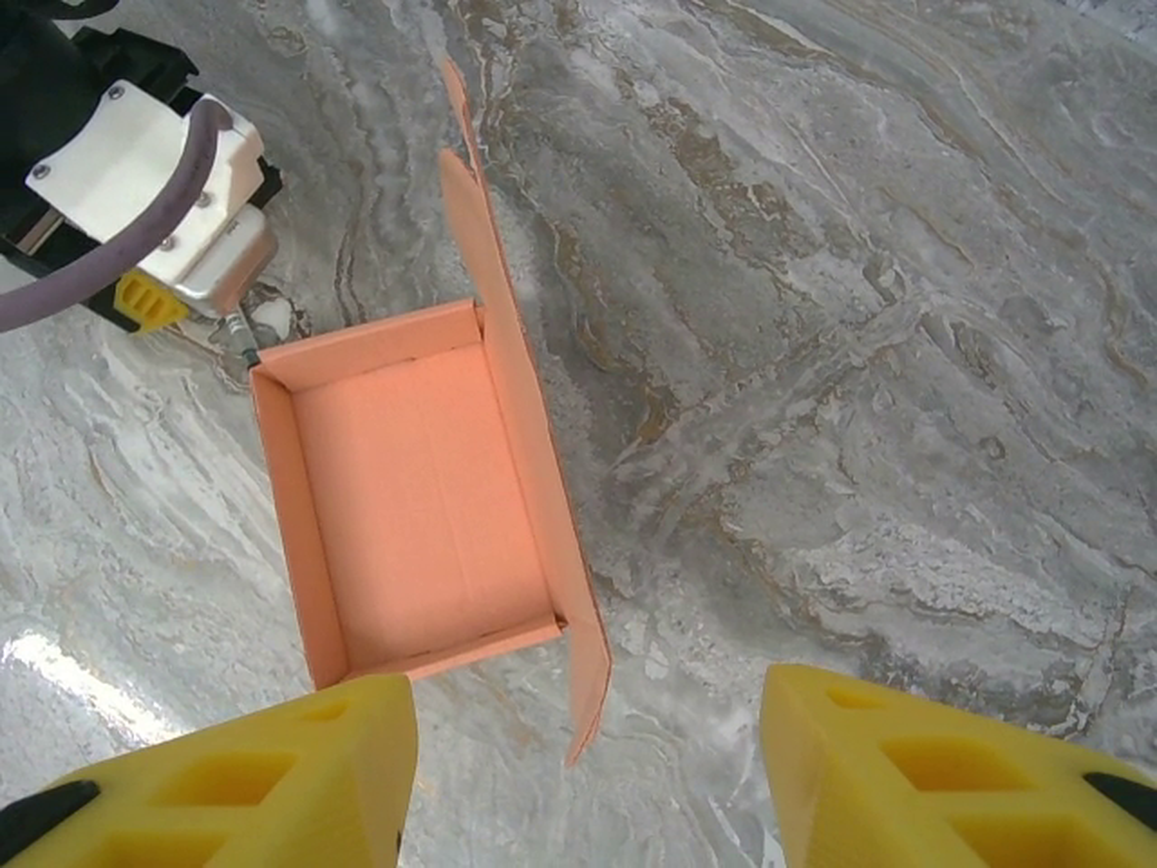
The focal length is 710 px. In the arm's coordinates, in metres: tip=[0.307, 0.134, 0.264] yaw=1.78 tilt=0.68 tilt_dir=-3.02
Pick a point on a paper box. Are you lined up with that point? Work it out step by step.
Paper box: at (427, 523)
Where the gripper would land if lowered vertically: (553, 634)
Gap right in the image ~ -0.060 m
Gap up in the image ~ 0.052 m
Image right, in the arm's axes = (cos(yaw), sin(yaw)) = (cos(1.78), sin(1.78)) = (-0.208, 0.978)
Image up, in the arm's axes = (-sin(yaw), cos(yaw)) = (-0.978, -0.208)
Move = gap right * image right + gap up * image up = -0.060 * (-0.208, 0.978) + 0.052 * (-0.978, -0.208) = (-0.038, -0.069) m
Goal = tip + move = (0.307, 0.134) + (-0.038, -0.069) = (0.269, 0.065) m
Distance to move = sqrt((-0.038)**2 + (-0.069)**2) = 0.079 m
Lined up (within 0.02 m)? 0.079 >= 0.02, so no
